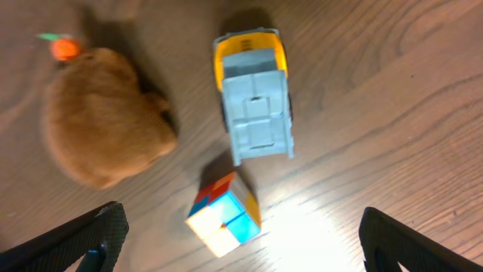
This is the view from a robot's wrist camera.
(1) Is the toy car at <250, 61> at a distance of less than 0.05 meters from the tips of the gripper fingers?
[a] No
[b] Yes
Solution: a
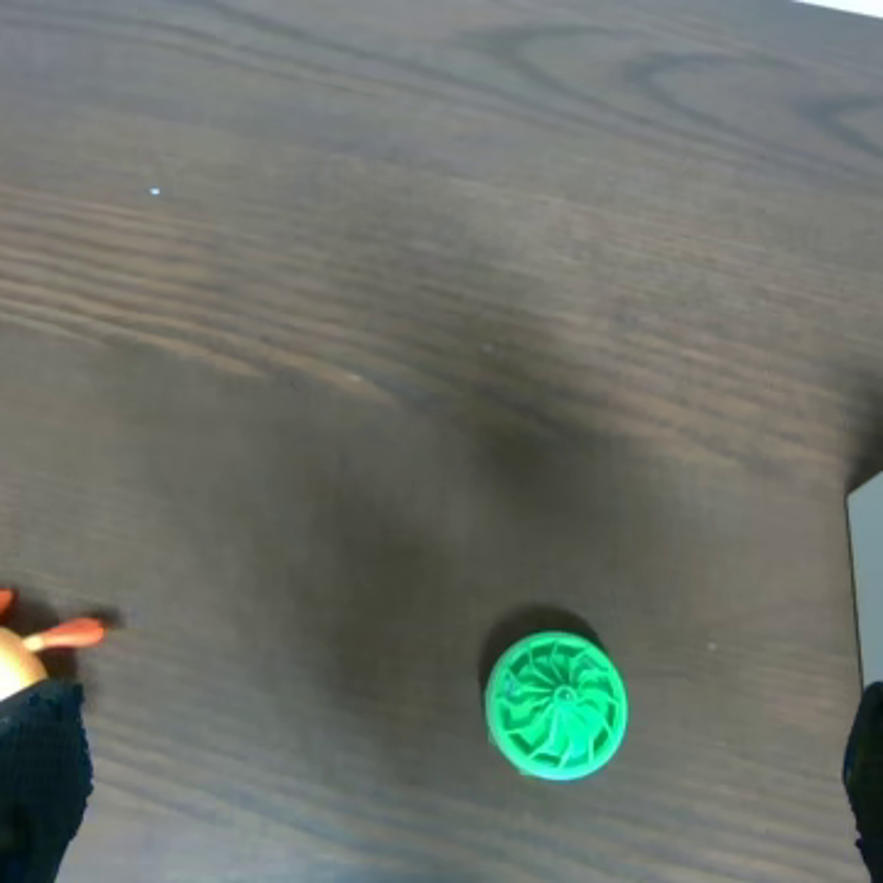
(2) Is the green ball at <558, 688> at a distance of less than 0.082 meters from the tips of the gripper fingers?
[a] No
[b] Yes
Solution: a
